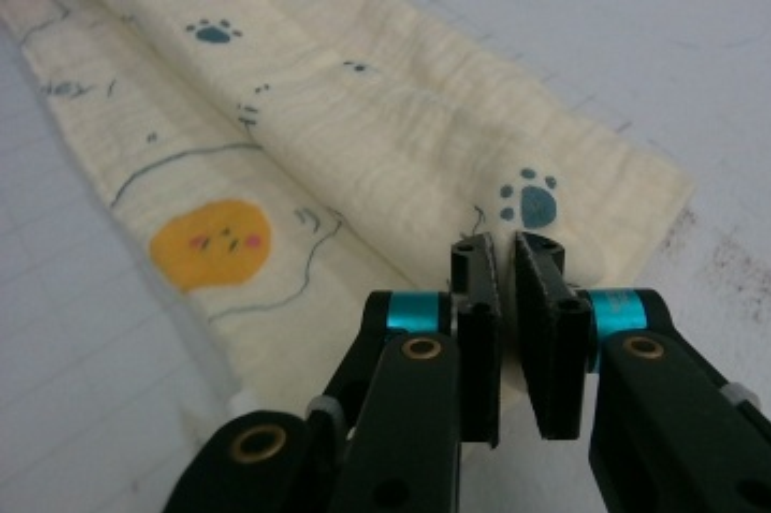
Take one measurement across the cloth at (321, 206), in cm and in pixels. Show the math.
Actual size: about 19.0 cm
Opposite edges: (110, 206), (681, 206)
Size in pixels = 681 - 110 = 571 px
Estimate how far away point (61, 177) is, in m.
0.160
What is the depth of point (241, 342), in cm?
12.7
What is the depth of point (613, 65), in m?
0.200
